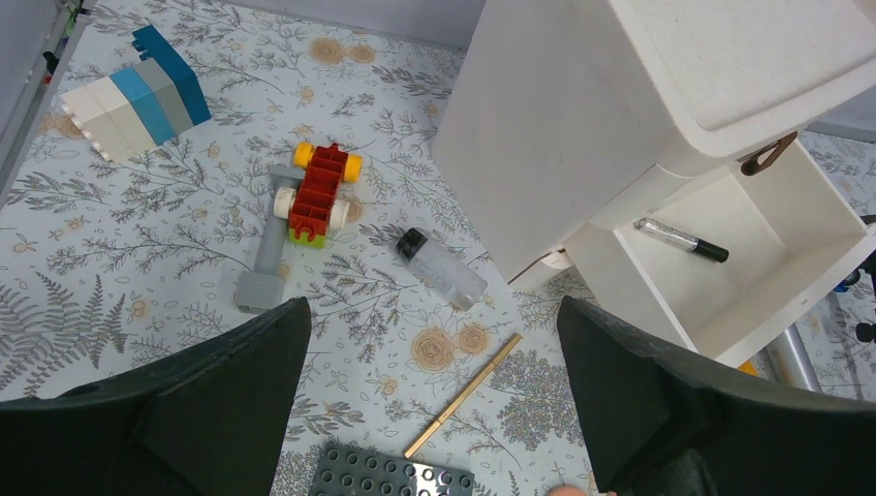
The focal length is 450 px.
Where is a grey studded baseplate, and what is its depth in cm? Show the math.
Pixel: (356, 472)
Opposite edges: (317, 469), (456, 469)
Size in the image = 456 - 317 = 139 px
True size: about 11.3 cm
Distance from the camera = focal length * true size / size in the image = 450 * 11.3 / 139 = 36.6 cm
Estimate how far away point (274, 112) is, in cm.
46.3
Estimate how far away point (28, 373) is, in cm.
33.5
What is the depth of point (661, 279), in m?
0.394
